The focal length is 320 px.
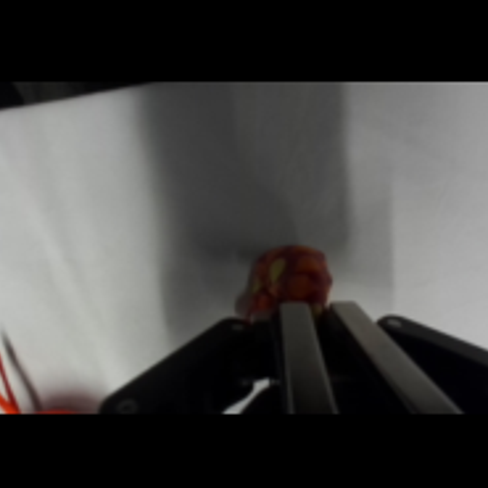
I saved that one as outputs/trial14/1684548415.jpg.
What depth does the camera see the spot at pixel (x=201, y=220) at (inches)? 6.8 inches.
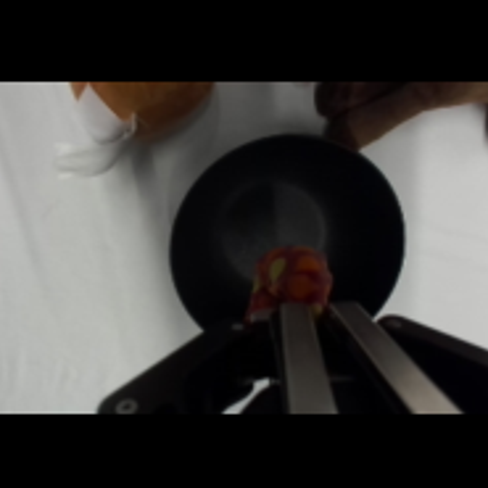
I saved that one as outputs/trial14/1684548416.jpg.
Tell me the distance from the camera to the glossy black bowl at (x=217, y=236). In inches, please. 11.1 inches.
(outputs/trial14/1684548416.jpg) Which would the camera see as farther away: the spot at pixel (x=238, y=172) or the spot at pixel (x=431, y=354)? The spot at pixel (x=238, y=172).
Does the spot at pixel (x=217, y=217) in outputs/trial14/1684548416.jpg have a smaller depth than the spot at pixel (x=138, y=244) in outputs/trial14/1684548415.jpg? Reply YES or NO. NO.
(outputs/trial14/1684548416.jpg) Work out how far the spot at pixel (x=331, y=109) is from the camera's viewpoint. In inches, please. 10.2 inches.
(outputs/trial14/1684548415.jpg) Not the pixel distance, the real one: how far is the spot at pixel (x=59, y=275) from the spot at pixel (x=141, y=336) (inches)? 2.2 inches.
